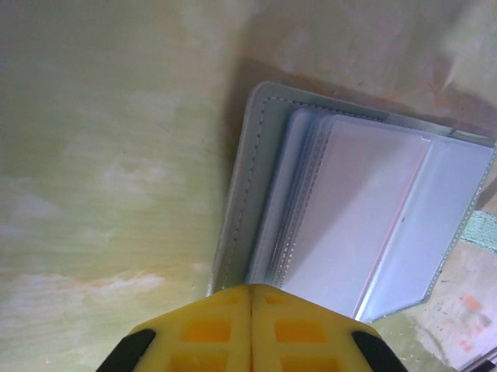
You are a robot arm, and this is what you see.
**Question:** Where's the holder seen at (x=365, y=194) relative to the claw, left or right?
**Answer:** Right, no doubt.

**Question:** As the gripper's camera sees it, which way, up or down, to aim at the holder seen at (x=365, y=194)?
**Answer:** The gripper should go up.

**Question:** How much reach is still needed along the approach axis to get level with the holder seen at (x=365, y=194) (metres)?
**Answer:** Around 0.021 m forward.

